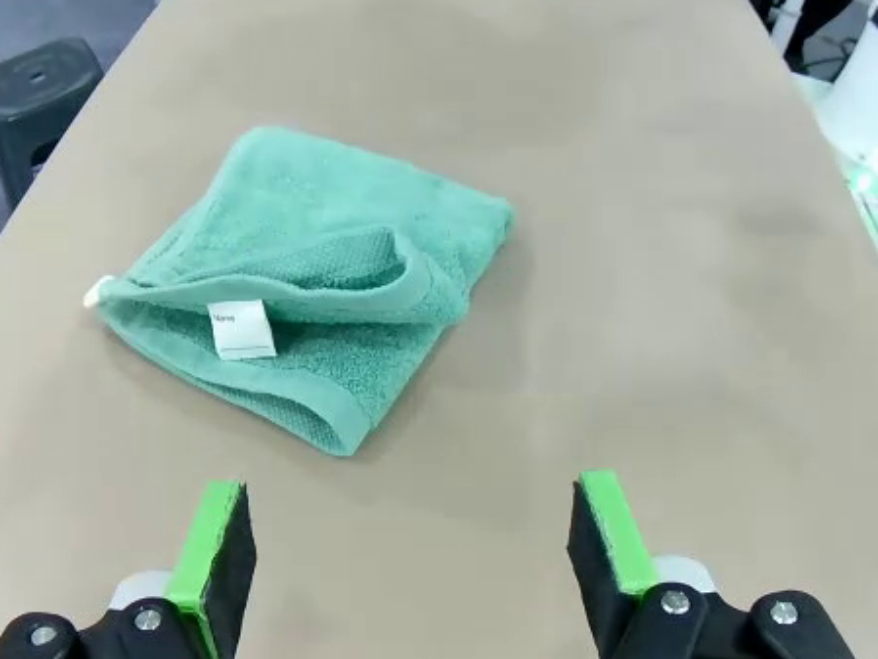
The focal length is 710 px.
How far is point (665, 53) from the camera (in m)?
0.582
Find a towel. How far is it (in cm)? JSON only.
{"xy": [306, 276], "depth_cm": 37.0}
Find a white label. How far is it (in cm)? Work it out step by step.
Pixel: (241, 329)
Opposite edges: (214, 335), (268, 326)
Size in the image = √((268 − 214)² + (335 − 326)²) = 55 px
Real size ≈ 2.8 cm
Distance = focal length × real size ÷ size in the image = 710 × 2.8 ÷ 55 = 36.1 cm
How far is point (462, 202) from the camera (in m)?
0.412
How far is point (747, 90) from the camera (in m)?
0.557
